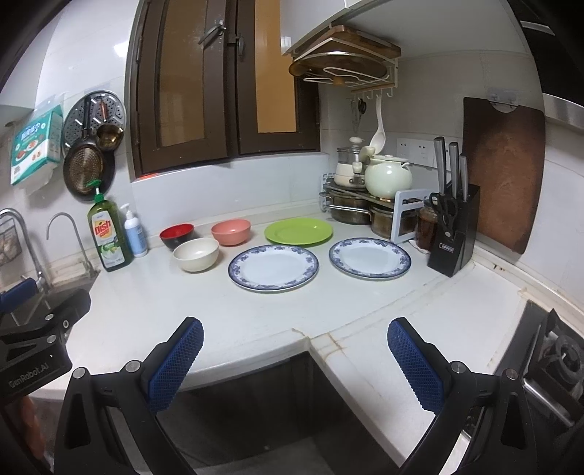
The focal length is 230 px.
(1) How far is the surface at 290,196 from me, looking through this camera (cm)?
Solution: Roughly 82.6 cm.
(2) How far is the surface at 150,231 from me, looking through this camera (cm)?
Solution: Roughly 64.8 cm.
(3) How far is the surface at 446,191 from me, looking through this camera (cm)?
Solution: Roughly 39.9 cm.
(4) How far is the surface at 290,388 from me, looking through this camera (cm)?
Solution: Roughly 38.7 cm.
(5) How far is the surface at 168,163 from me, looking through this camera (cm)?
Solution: Roughly 61.5 cm.
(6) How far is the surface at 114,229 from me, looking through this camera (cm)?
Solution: Roughly 49.7 cm.
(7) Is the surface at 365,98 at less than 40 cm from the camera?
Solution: no
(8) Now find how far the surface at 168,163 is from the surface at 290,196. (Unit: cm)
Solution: About 45.8 cm, straight-line.
